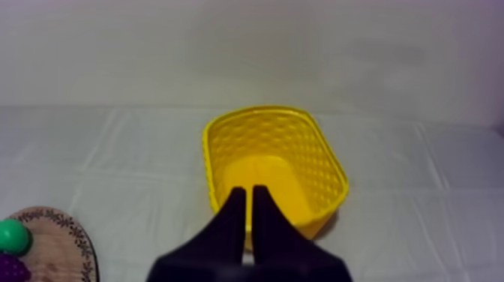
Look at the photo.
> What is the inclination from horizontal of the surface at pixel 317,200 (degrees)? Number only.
72
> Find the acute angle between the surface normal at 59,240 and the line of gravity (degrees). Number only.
10
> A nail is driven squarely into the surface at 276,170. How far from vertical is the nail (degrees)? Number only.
3
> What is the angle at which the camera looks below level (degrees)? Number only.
46
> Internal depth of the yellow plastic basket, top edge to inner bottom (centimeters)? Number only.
10.2
